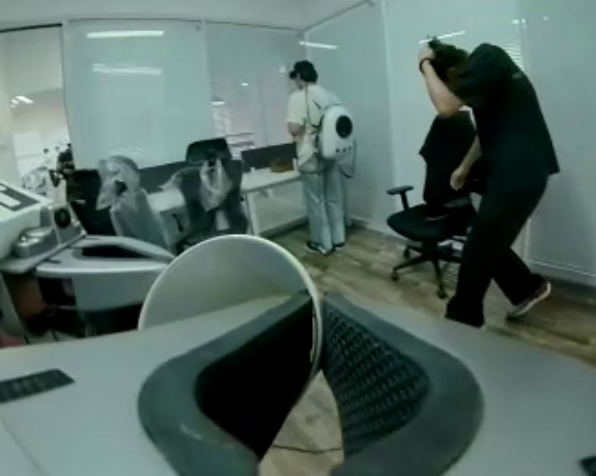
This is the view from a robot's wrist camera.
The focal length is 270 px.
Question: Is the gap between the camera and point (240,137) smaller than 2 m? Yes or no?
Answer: no

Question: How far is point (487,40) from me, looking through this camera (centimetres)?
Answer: 129.1 cm

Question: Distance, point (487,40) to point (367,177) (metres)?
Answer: 1.667 m

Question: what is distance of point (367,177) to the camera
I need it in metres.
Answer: 2.696 m

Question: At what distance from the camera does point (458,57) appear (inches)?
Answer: 34.9 in

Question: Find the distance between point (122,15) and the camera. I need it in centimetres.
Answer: 163.1 cm

